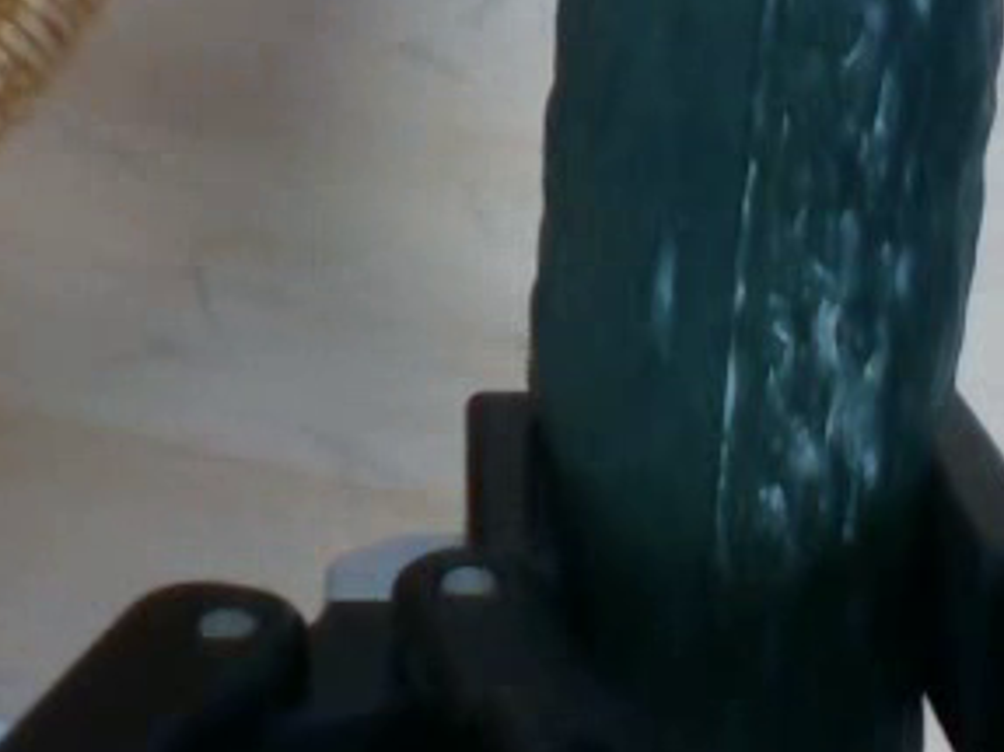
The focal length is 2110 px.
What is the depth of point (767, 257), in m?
0.166
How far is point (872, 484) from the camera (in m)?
0.170
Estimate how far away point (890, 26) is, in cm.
16.4
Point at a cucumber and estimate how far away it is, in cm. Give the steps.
Position in the image: (778, 5)
Edge pixels: (553, 91), (985, 135)
Size in pixels = √((985 - 553)² + (135 - 91)²) = 434 px
Physical size ≈ 3.5 cm
Distance from the camera = focal length × physical size / size in pixels = 2110 × 3.5 / 434 = 17.0 cm
